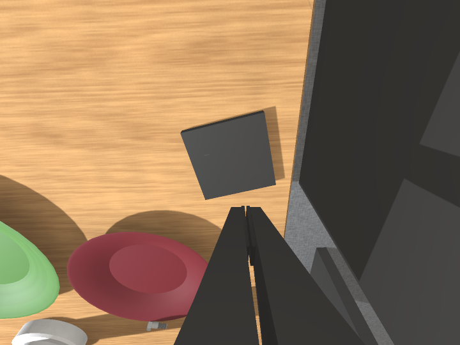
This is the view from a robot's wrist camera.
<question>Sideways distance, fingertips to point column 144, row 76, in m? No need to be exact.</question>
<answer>Left 0.07 m.</answer>
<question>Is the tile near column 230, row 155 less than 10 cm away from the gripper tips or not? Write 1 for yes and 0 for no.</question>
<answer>1</answer>
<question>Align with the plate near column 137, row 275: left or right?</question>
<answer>Left.</answer>
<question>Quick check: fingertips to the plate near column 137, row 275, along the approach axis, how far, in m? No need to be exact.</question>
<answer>About 0.07 m.</answer>
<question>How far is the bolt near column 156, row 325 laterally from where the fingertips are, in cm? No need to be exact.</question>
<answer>Left 11 cm.</answer>
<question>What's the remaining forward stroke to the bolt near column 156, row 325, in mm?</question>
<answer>About 60 mm.</answer>
